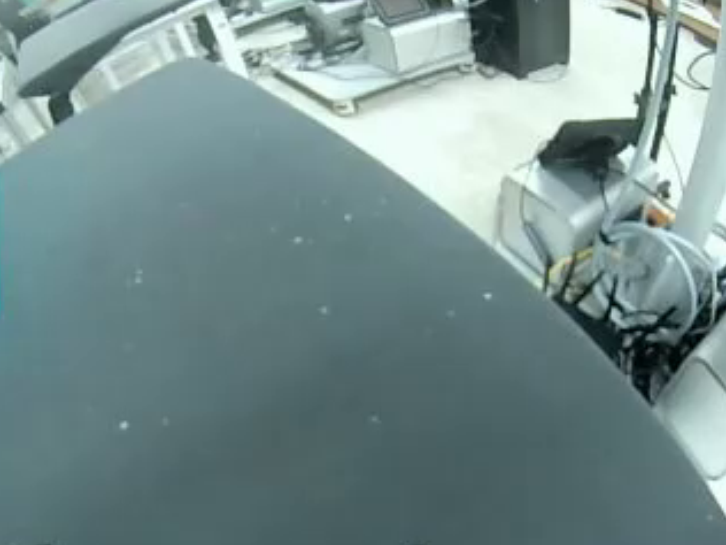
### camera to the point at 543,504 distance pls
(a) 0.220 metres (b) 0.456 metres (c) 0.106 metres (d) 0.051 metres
(a)

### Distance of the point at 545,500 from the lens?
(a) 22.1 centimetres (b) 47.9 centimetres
(a)

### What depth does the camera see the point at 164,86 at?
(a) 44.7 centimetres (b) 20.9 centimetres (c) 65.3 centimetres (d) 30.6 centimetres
(c)

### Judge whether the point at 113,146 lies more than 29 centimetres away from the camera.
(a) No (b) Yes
(b)

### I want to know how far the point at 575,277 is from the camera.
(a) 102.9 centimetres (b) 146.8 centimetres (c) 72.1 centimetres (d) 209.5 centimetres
(a)

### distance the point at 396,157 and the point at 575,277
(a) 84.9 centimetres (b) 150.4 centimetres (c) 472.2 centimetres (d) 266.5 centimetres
(a)

